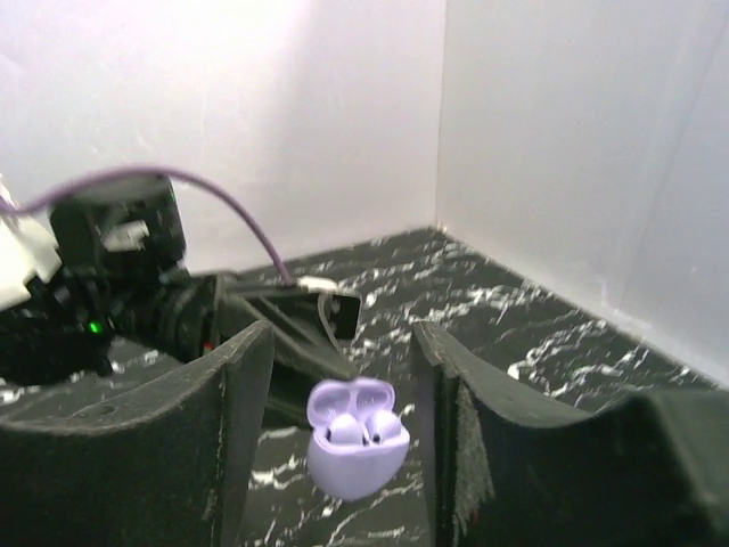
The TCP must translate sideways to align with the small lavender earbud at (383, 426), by 1.6 centimetres to the right.
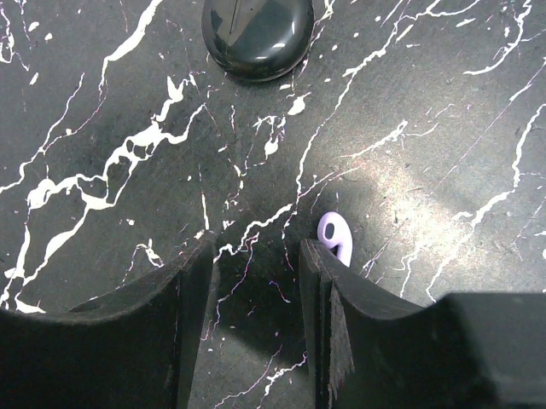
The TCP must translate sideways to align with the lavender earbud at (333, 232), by 3.4 centimetres to the right.
